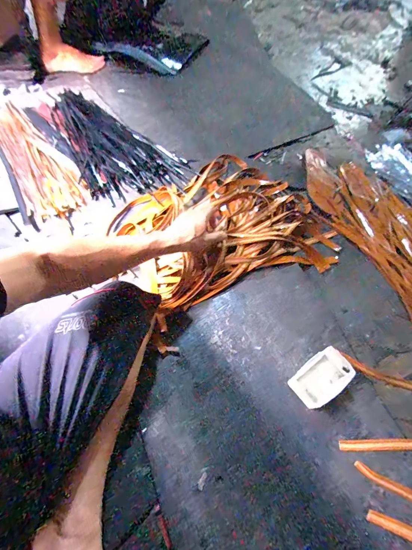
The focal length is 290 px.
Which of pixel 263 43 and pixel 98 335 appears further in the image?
pixel 263 43

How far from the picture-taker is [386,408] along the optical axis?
1.795 ft

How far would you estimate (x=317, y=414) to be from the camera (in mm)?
534

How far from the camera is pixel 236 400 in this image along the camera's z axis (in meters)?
0.54

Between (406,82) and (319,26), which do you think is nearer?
(406,82)

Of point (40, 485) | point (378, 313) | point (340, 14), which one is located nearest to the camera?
point (40, 485)

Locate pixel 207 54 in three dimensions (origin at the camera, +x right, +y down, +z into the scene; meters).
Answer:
(0.007, -0.877, 1.165)

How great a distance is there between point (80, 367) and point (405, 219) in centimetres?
89.7

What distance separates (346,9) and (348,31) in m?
0.22

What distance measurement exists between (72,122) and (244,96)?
666 millimetres

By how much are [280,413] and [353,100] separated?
1.16 meters

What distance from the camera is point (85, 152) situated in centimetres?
85.6

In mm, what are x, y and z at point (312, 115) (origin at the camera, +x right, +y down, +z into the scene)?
(367, -547, 1006)

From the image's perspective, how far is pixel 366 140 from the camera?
101.8cm

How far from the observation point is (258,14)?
1387 millimetres

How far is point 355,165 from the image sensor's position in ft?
2.97

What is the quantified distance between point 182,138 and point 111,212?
26.32 inches

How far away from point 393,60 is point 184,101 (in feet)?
3.00

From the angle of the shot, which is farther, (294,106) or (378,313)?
(294,106)

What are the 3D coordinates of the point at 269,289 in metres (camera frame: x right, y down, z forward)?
(0.141, 0.032, 0.648)

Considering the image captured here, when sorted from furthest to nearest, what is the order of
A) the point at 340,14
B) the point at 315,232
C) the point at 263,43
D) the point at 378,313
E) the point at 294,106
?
the point at 340,14, the point at 263,43, the point at 294,106, the point at 315,232, the point at 378,313

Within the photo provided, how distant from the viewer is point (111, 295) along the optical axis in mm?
512

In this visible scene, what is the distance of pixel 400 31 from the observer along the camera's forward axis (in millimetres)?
1354
